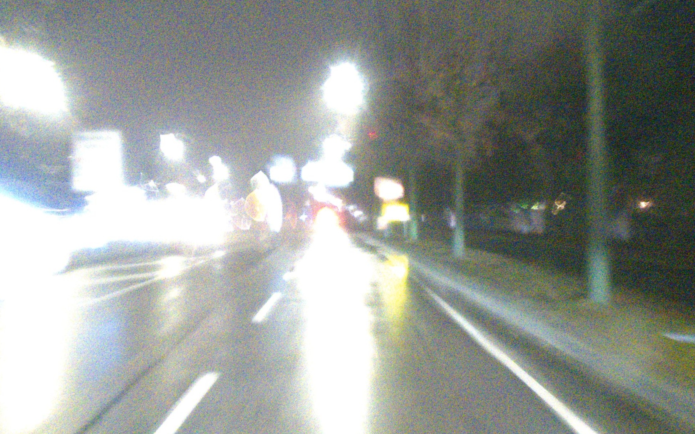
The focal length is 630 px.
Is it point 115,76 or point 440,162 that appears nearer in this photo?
point 115,76

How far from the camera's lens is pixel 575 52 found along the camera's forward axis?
11193 mm

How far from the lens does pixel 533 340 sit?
7.88 meters

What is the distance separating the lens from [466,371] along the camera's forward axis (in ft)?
20.8

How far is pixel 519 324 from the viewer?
8837 mm

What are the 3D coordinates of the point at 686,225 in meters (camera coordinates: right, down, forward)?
(15.70, 0.39, 28.88)

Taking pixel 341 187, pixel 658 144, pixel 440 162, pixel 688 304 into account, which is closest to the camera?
pixel 688 304

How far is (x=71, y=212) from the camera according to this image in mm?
21788

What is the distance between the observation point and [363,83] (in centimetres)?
2800

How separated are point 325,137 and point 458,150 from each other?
180 feet

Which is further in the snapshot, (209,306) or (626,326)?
(209,306)

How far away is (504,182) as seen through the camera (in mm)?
48279

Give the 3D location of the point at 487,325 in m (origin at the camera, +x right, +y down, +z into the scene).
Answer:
(1.98, 1.47, 8.93)

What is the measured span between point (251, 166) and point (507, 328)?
6631 centimetres

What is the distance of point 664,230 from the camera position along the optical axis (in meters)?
30.4

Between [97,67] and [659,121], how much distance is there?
66.7ft

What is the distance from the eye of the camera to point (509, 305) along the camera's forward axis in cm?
975

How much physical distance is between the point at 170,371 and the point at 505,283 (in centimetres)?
783

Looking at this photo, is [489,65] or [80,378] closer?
[80,378]

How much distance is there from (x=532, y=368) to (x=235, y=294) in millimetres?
6703

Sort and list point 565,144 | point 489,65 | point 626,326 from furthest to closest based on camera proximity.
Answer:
point 565,144 → point 489,65 → point 626,326

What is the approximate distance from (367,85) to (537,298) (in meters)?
18.7

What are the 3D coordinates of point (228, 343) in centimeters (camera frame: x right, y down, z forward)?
(-140, 143, 747)
